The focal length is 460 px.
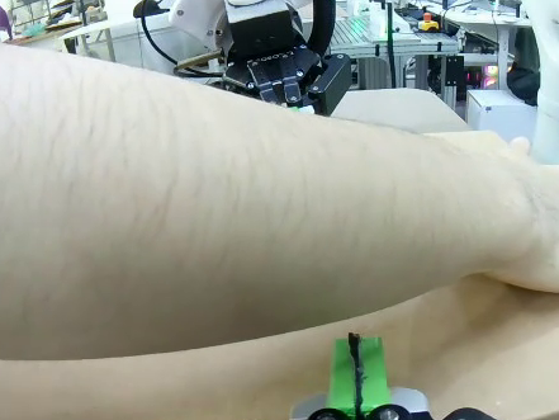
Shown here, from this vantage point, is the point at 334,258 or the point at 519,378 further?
the point at 519,378

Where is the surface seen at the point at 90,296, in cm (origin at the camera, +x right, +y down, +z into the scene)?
(-4.5, 2.0, 10.1)

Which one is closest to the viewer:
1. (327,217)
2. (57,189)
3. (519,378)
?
(57,189)

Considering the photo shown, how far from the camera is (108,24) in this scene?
118.03 inches

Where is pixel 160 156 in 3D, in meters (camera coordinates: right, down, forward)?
(-0.028, -0.013, 0.106)

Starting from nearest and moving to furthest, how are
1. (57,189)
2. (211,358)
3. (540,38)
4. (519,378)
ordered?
(57,189)
(519,378)
(211,358)
(540,38)

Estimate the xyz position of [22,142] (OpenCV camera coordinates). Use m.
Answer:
(-0.057, -0.015, 0.091)

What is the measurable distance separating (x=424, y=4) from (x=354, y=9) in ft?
1.342

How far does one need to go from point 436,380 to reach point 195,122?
12.4cm

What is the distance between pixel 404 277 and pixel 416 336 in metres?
0.052

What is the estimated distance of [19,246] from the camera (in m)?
0.091

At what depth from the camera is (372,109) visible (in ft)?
2.310

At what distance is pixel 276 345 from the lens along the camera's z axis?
17.8 centimetres

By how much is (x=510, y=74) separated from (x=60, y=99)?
225.7 cm

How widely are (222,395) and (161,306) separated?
6.1 cm

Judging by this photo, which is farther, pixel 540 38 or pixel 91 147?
pixel 540 38

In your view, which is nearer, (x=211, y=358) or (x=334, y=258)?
(x=334, y=258)

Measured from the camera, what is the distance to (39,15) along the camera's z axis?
12.836 ft

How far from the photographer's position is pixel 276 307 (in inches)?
4.90

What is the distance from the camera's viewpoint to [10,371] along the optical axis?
0.175 m

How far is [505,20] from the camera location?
6.185 ft

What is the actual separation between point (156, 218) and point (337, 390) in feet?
0.213

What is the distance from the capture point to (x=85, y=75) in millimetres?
107
